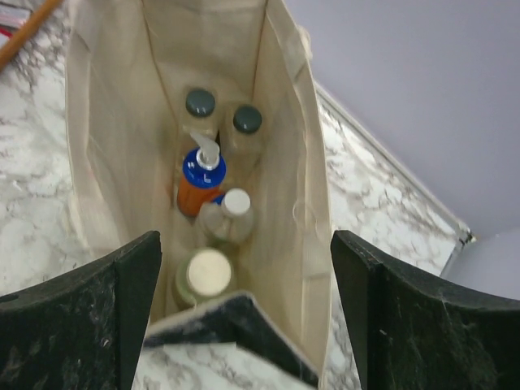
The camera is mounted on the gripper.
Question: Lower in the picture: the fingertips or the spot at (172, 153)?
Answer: the fingertips

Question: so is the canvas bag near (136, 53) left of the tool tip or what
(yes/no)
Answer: yes

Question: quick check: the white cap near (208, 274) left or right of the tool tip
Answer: left

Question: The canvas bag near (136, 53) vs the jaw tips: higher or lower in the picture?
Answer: higher

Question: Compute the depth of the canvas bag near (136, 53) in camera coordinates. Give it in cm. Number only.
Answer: 33.9

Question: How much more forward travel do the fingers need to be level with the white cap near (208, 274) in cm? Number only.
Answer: 7.3

